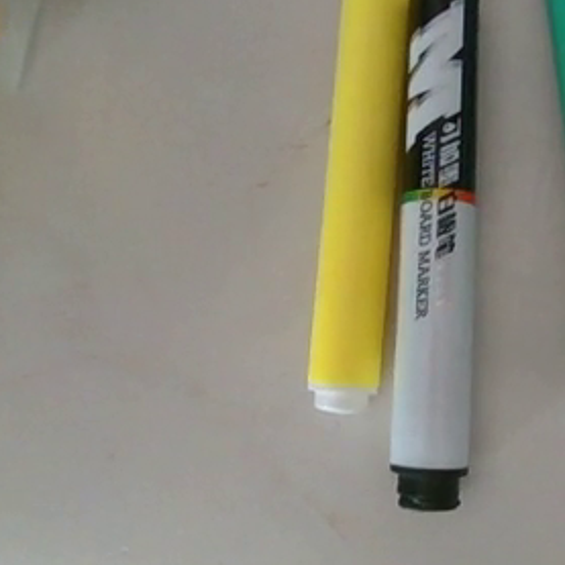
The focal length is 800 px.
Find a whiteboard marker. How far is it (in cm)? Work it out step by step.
Pixel: (435, 258)
Edge pixels: (403, 196), (474, 199)
Span in pixels = √((474 − 403)² + (199 − 196)²) = 71 px
Real span ≈ 1.5 cm
Distance from the camera = focal length × real span ÷ span in pixels = 800 × 1.5 ÷ 71 = 16.9 cm
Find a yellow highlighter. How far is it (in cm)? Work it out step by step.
Pixel: (364, 119)
Edge pixels: (331, 138), (398, 144)
Span in pixels = √((398 − 331)² + (144 − 138)²) = 67 px
Real span ≈ 1.5 cm
Distance from the camera = focal length × real span ÷ span in pixels = 800 × 1.5 ÷ 67 = 17.9 cm
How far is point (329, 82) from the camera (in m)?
0.18
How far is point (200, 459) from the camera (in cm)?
18.9
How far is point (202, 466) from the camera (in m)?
0.19
